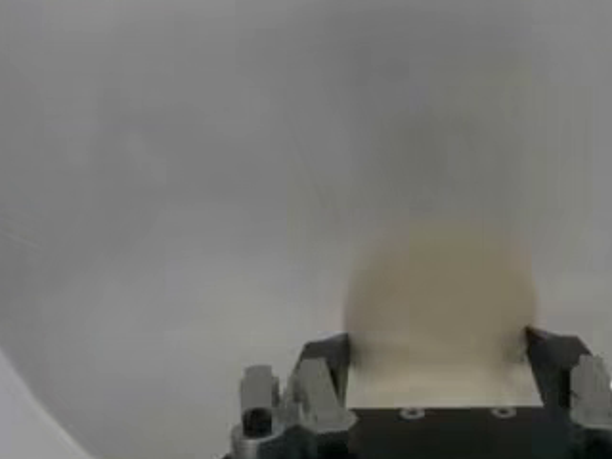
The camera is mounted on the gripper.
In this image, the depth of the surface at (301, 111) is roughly 262 mm.
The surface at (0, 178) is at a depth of 241 mm.
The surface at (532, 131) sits 274 mm from the camera.
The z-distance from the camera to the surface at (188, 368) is 269 mm.
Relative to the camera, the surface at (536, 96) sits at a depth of 272 mm.
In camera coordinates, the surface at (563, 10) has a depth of 267 mm.
